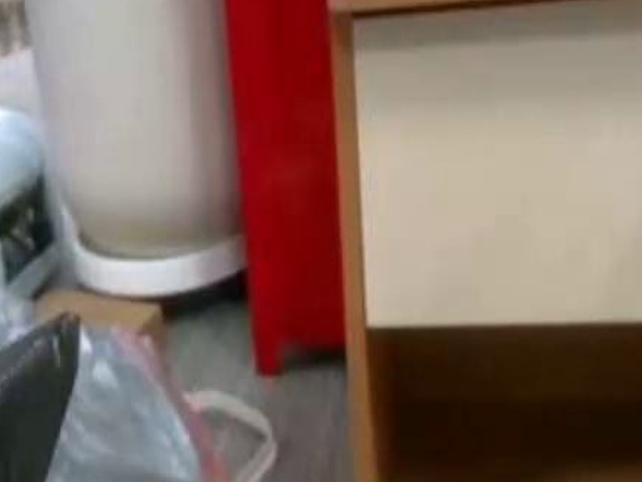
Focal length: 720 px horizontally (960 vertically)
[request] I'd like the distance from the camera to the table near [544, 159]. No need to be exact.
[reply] 41cm.
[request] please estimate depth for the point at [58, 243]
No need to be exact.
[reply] 135cm.
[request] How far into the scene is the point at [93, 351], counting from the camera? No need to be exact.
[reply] 74cm.
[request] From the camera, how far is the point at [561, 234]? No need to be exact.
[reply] 43cm.
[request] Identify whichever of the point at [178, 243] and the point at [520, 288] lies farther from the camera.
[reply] The point at [178, 243].
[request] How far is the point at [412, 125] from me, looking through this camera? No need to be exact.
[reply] 42cm.
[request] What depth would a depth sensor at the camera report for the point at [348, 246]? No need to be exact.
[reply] 45cm.
